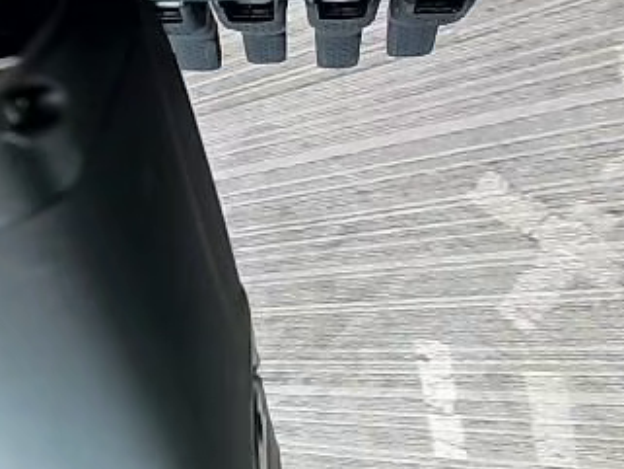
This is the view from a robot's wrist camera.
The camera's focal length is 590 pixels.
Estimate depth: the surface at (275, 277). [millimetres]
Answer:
839 mm.
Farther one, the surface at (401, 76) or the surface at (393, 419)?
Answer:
The surface at (393, 419).
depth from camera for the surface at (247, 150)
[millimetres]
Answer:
806 mm.
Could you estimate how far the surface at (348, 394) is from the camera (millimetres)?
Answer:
834 mm.
